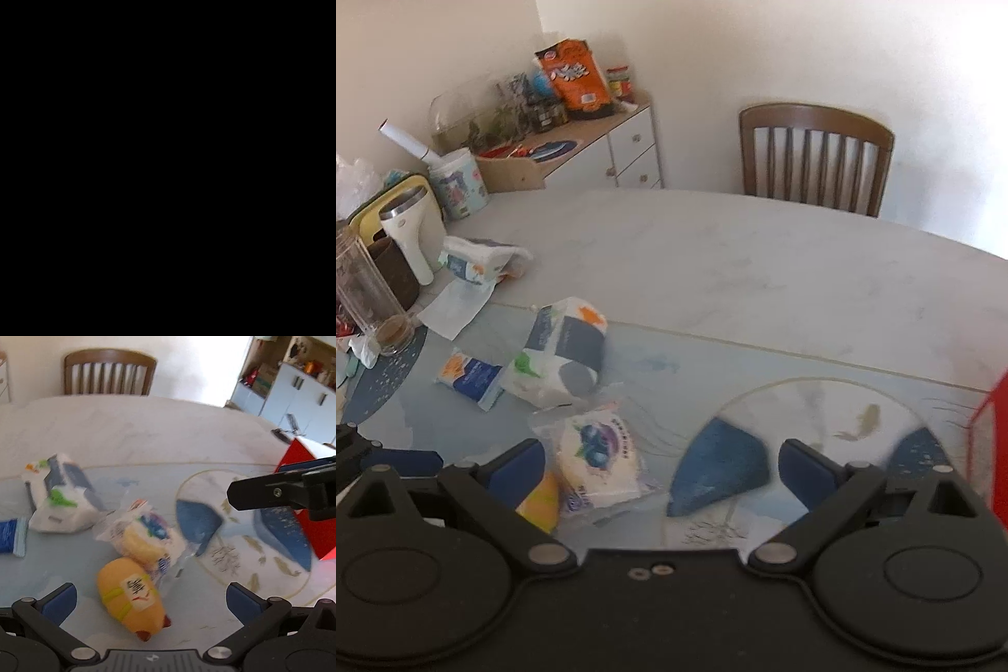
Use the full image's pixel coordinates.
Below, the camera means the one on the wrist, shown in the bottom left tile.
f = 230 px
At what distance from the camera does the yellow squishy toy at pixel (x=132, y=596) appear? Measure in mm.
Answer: 184 mm
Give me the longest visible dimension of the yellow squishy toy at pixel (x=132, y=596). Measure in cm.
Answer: 7.5 cm
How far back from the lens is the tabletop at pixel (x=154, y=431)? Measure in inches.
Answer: 17.5 in
